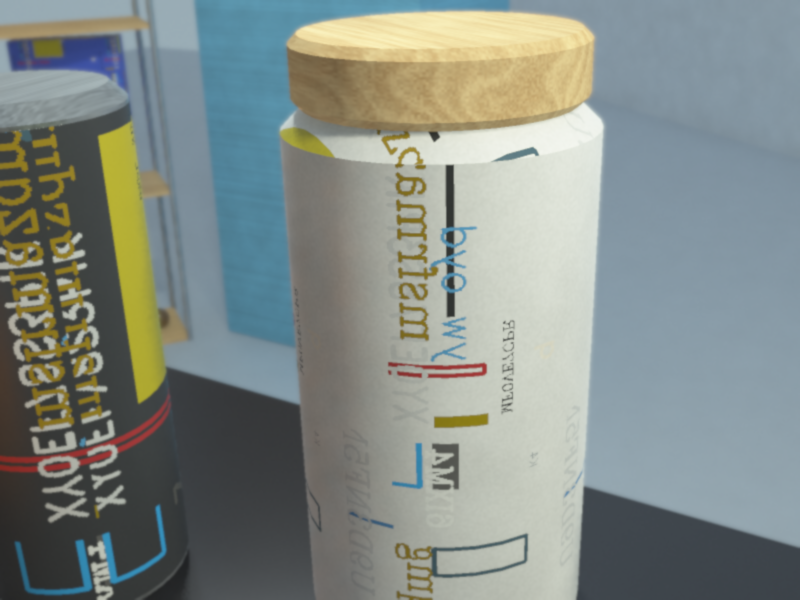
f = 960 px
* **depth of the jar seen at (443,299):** 18.5 cm.
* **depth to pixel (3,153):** 19.8 cm.
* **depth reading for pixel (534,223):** 18.3 cm.
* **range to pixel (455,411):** 19.4 cm.
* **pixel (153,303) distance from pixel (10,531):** 6.6 cm.
